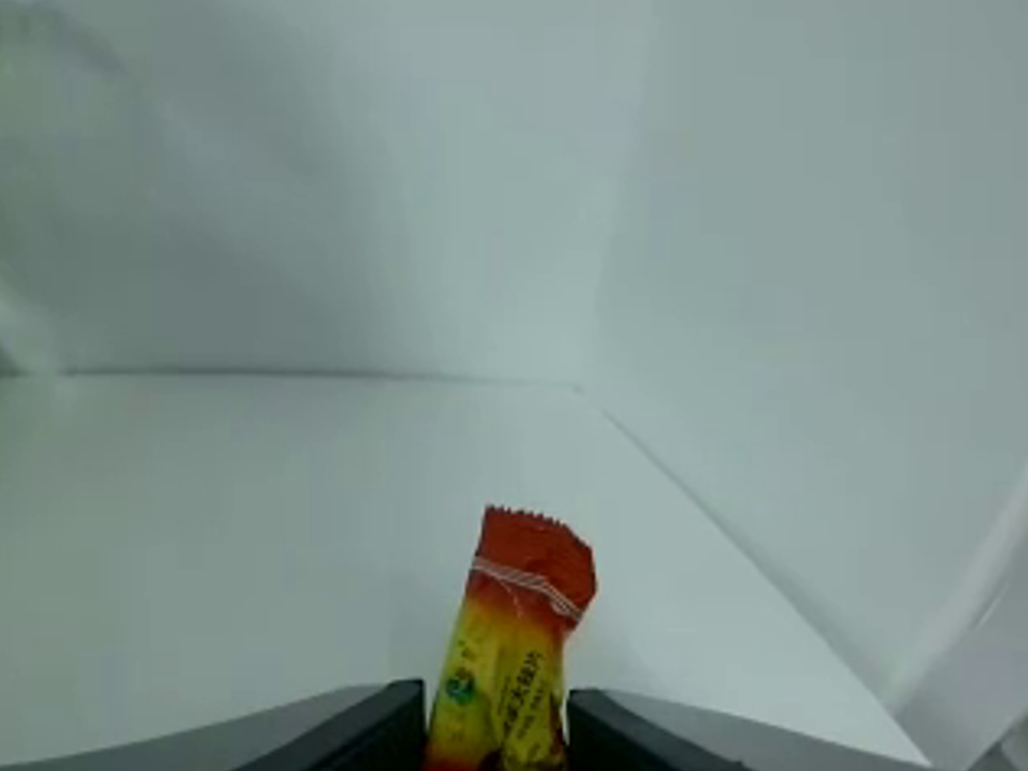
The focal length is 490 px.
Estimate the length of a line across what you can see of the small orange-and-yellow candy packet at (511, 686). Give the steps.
Physical span ≈ 3.0 cm
Endpoints: (440, 677), (569, 694)
Span in the image = √((569 - 440)² + (694 - 677)²) = 130 px
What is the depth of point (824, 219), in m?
0.175
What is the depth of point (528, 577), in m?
0.115
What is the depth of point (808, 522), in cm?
19.8
